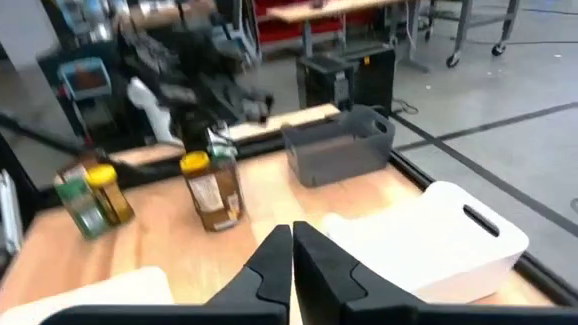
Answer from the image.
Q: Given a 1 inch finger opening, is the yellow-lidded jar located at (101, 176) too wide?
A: Yes
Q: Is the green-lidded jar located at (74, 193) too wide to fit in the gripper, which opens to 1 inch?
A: Yes
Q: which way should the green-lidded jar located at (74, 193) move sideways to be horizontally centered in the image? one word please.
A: Right
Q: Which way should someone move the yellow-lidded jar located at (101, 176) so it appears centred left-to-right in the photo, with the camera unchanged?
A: Right
